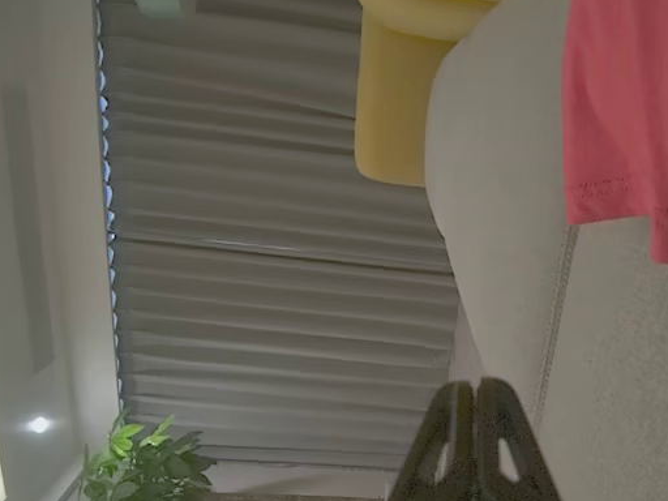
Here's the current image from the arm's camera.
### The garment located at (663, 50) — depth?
Around 18.2 cm

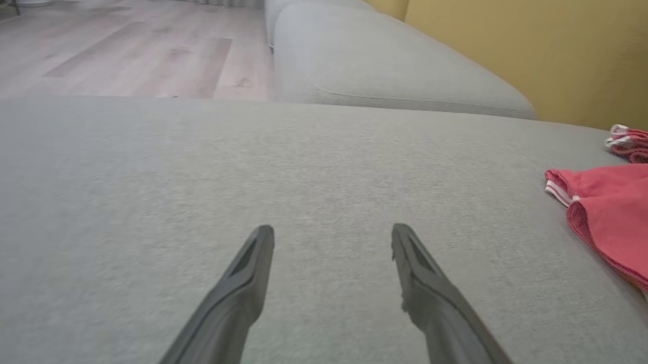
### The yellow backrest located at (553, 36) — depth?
Around 69.6 cm

